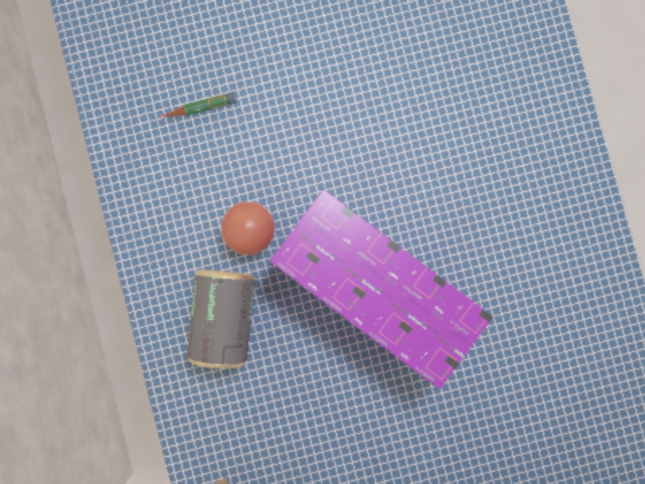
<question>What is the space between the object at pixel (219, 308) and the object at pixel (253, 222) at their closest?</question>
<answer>2.4 centimeters.</answer>
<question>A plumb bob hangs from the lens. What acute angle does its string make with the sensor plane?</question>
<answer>86°.</answer>
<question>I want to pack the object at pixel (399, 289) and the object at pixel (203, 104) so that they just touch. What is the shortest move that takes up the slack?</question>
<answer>16.8 centimeters.</answer>
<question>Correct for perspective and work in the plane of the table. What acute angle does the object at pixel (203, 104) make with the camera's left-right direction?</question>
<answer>15°.</answer>
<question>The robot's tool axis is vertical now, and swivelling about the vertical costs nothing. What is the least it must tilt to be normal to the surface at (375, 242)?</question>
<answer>0°.</answer>
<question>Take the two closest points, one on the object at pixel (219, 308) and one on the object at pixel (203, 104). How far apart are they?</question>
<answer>20.2 centimeters.</answer>
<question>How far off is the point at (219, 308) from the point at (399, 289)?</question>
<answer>20.6 centimeters.</answer>
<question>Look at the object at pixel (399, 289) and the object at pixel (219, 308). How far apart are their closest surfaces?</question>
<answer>3.1 centimeters.</answer>
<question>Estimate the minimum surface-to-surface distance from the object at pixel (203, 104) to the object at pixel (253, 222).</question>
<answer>13.3 centimeters.</answer>
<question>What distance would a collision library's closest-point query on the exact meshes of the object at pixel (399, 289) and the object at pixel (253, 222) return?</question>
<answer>1.5 centimeters.</answer>
